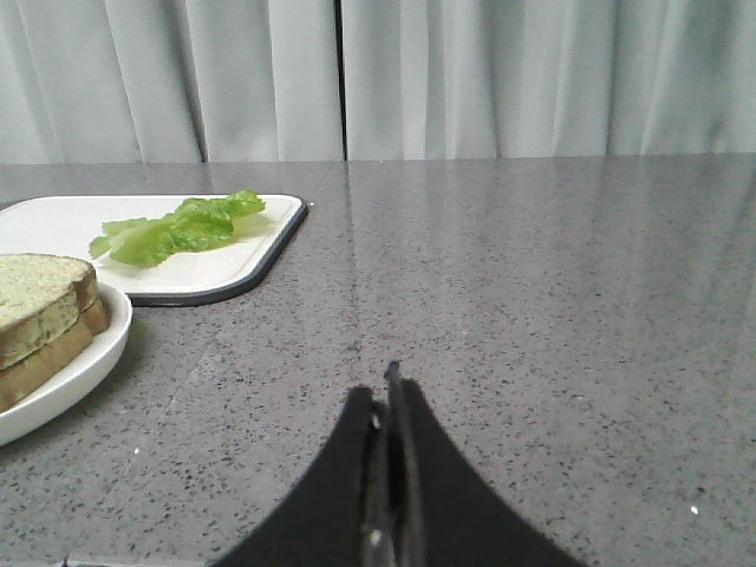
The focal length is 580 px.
Operator: Suppose the lettuce and a cup placed at the exact middle of the image trade positions. Which way does the lettuce travel, right or left?
Robot: right
Operator: Which direction, right or left, in the camera's frame, would you tell someone to slide the gripper so it sits level with the lettuce side to side?
Robot: left
